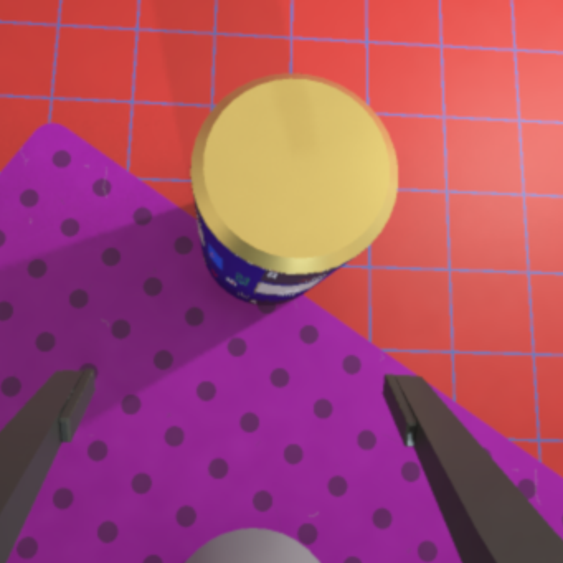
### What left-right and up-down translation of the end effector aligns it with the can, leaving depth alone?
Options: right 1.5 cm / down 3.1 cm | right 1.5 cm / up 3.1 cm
right 1.5 cm / up 3.1 cm

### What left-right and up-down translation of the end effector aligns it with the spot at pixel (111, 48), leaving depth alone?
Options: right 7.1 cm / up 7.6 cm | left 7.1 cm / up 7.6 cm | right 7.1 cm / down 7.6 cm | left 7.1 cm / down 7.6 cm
left 7.1 cm / up 7.6 cm

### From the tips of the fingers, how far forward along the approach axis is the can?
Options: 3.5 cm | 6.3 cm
6.3 cm

